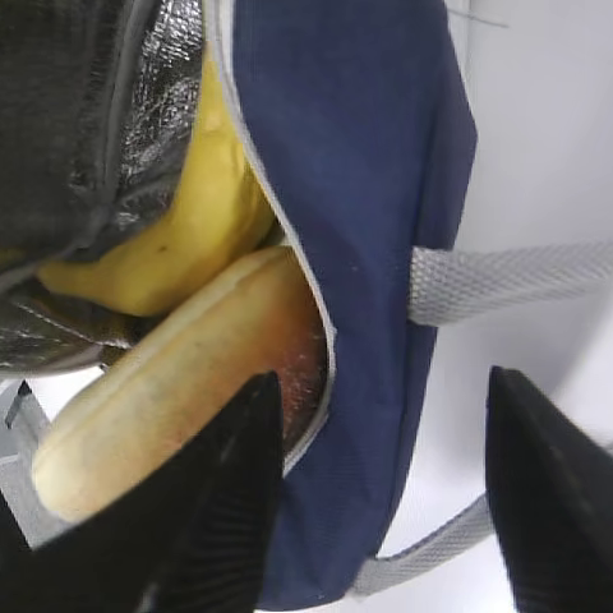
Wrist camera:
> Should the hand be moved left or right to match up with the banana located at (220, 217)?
Left.
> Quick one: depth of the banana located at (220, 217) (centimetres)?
23.2 cm.
